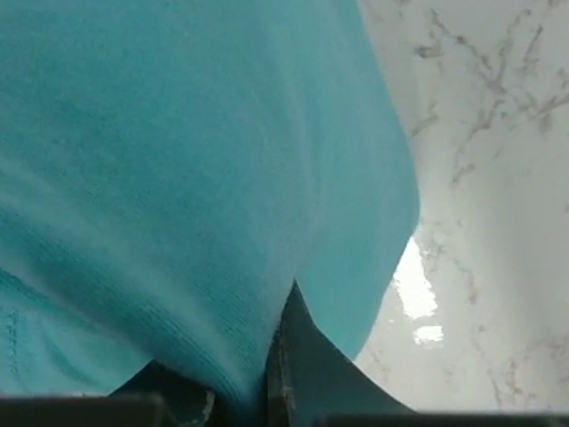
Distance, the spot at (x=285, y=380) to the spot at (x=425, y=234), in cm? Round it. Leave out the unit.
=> 27
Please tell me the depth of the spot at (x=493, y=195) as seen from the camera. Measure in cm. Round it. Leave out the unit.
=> 33
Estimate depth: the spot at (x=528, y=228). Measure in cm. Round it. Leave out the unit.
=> 33
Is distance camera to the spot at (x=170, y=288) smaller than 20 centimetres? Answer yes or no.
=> Yes
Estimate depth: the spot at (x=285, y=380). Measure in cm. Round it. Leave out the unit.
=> 8
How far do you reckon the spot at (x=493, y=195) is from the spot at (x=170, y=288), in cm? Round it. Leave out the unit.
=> 27
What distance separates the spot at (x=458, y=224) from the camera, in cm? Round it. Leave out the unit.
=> 34
